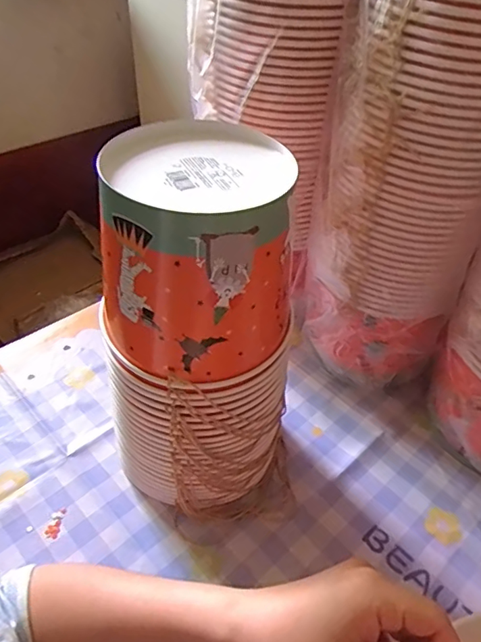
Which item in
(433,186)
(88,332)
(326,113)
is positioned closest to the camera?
(433,186)

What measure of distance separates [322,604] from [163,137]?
31.8cm

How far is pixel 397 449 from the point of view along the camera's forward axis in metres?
0.560

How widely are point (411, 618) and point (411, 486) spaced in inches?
11.34

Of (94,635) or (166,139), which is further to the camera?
(166,139)

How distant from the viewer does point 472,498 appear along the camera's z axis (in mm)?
518

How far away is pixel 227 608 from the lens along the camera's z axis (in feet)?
0.928

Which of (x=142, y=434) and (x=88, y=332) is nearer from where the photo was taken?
(x=142, y=434)

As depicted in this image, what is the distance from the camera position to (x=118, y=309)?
1.189 feet

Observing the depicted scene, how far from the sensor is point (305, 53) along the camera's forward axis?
45.0cm

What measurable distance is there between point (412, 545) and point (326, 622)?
260 mm

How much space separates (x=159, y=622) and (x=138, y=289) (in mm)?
201

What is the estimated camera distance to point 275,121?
0.497 metres

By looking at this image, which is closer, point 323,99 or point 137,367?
point 137,367

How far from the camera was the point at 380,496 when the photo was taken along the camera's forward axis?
0.517 m

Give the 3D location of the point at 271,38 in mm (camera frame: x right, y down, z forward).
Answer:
(27, -247, 443)

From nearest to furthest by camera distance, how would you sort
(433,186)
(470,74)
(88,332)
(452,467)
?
1. (470,74)
2. (433,186)
3. (452,467)
4. (88,332)

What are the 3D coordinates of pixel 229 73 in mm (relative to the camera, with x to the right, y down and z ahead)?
(-11, -237, 486)

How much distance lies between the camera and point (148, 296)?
1.100 ft

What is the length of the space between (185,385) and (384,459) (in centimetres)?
28.3

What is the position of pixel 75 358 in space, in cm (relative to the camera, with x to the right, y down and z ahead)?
(-20.4, 4.6, 62.9)

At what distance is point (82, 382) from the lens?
23.54 inches

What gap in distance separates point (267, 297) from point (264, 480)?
0.801 ft
